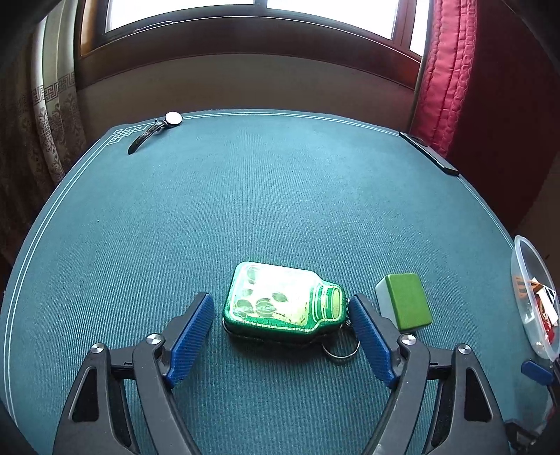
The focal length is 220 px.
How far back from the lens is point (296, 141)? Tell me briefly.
Maybe 280 millimetres.
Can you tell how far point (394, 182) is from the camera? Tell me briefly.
247 millimetres.
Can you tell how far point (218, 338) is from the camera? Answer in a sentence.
I'd say 110 millimetres.
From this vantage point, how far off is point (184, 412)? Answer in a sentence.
Its depth is about 78 millimetres.
